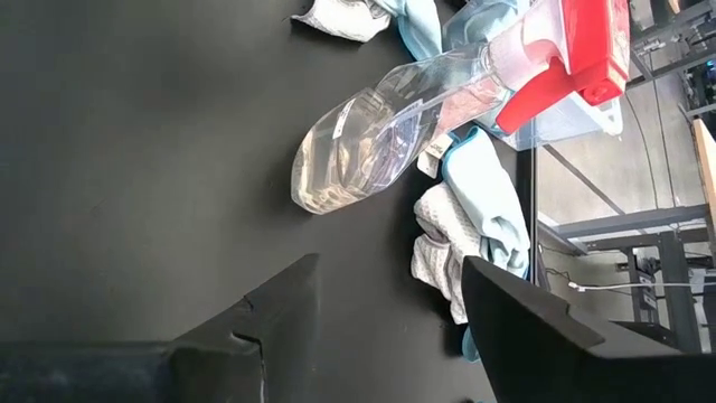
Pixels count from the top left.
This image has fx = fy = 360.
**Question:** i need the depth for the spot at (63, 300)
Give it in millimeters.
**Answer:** Somewhere near 230 mm.

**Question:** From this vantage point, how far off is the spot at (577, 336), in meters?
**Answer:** Looks like 0.060 m.

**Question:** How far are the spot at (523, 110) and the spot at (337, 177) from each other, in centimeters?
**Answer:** Around 14.7 cm.

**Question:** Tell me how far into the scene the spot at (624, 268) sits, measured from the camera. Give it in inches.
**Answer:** That's 110.7 in.

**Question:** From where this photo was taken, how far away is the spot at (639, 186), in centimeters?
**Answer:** The depth is 359.9 cm.

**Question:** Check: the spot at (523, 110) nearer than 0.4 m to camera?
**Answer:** Yep.

